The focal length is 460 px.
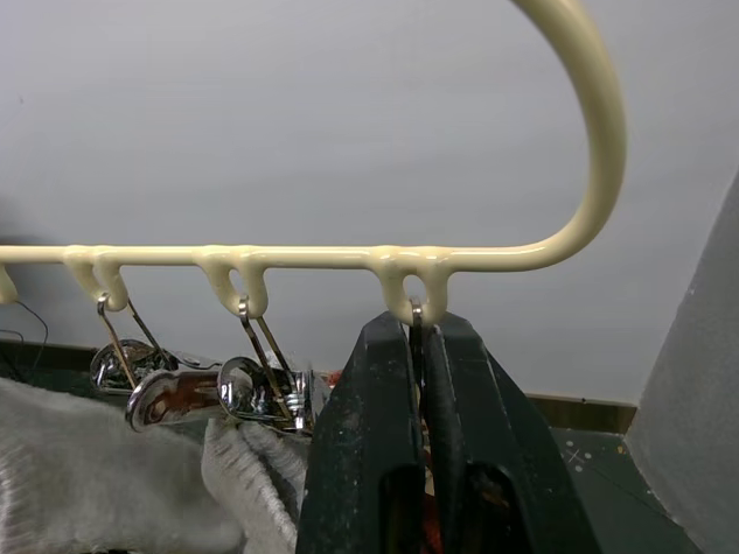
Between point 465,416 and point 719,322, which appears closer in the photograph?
point 465,416

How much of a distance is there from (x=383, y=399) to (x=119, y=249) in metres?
0.076

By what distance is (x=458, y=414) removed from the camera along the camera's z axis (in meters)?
0.065

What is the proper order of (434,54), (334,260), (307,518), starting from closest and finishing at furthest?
1. (307,518)
2. (334,260)
3. (434,54)

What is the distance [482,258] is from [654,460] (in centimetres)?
104.2

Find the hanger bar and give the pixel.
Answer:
[301,257]

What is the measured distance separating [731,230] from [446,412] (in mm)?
827

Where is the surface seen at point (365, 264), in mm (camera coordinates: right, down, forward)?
(-1, -2, 88)

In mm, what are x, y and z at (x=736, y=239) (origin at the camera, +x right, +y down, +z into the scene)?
(550, -56, 678)

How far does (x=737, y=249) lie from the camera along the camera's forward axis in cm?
67.5

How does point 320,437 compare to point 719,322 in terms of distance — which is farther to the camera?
point 719,322

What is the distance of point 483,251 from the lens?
0.081m

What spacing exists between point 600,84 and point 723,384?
33.40 inches

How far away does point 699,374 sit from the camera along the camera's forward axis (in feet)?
2.490

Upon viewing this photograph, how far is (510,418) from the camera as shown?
6.5 centimetres

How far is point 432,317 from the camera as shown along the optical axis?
8.8 centimetres

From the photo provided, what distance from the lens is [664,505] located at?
863 millimetres

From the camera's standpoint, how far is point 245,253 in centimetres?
9.7
